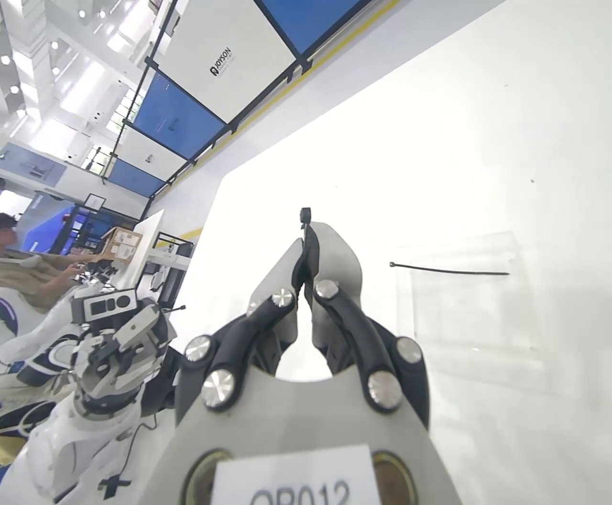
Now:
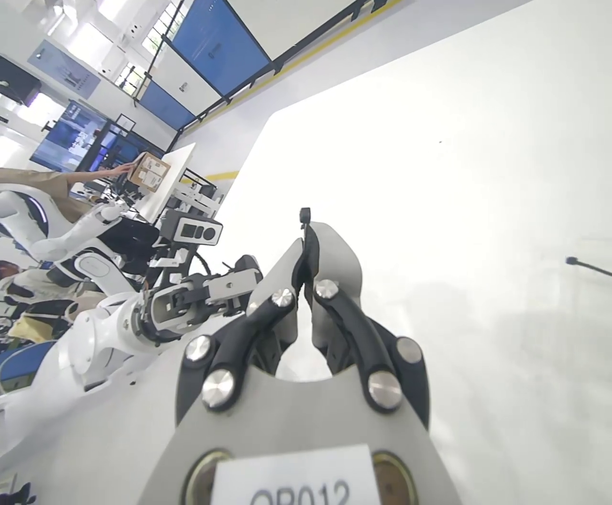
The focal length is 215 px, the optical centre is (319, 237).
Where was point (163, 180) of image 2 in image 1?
[136, 250]
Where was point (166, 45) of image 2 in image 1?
[127, 127]
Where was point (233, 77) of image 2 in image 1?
[194, 142]
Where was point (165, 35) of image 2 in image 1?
[126, 118]
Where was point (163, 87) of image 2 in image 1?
[130, 162]
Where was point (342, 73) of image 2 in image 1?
[290, 123]
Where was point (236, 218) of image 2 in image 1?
[202, 274]
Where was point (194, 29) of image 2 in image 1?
[152, 109]
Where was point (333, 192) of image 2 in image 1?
[273, 235]
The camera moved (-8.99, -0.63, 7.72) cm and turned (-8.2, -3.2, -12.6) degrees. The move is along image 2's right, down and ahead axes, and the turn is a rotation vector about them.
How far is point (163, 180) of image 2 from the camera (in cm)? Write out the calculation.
In image 1: (136, 250)
Lens distortion: small
Without the rotation = (136, 250) rotated by (8.2, 3.2, 12.6) degrees = (158, 182)
Disparity in x = 158 - 163 = -5 px, too small to triangulate
Depth by eye ≈ 127.1 cm
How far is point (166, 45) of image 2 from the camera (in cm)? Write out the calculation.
In image 1: (127, 127)
Lens distortion: small
Without the rotation = (127, 127) rotated by (8.2, 3.2, 12.6) degrees = (162, 49)
Disparity in x = 162 - 166 = -4 px, too small to triangulate
Depth by eye ≈ 280.2 cm
